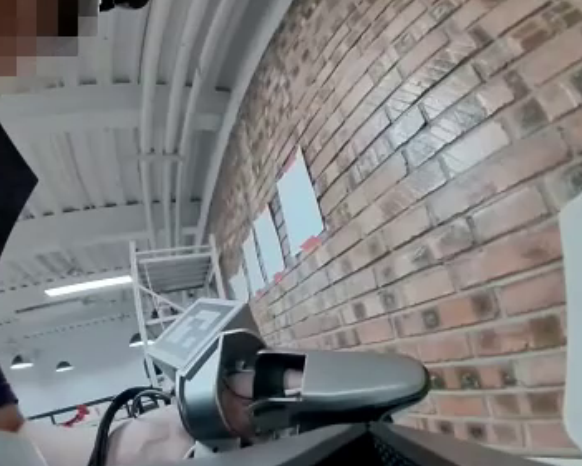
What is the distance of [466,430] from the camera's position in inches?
11.10

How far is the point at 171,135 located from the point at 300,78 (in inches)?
49.34

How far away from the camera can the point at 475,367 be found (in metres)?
0.292

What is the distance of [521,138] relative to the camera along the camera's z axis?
25.6 centimetres

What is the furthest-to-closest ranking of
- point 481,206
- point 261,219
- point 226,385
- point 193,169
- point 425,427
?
point 193,169 → point 261,219 → point 425,427 → point 481,206 → point 226,385

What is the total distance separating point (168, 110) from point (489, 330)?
1920 mm

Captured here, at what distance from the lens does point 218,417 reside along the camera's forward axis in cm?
11.2

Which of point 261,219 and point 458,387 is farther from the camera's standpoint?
point 261,219

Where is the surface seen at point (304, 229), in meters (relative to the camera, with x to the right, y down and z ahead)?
(0.040, -0.011, 0.797)

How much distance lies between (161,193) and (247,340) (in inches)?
104.10

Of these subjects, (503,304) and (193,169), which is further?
(193,169)

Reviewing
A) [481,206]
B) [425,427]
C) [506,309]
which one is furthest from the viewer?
[425,427]

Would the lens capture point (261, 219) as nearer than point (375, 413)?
No

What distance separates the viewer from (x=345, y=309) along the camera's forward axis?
617 millimetres

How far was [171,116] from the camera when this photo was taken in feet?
5.308

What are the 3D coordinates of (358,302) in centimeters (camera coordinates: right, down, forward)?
(15.9, 16.5, 56.8)

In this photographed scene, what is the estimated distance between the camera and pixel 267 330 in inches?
45.70

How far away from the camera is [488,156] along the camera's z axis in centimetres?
30.2

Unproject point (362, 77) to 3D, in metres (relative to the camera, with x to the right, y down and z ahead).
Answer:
(0.145, -0.381, 0.565)

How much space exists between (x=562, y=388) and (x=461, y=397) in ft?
0.605

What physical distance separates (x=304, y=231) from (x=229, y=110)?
127.0 cm

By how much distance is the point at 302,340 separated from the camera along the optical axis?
2.773 ft

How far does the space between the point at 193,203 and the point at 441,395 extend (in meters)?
3.106
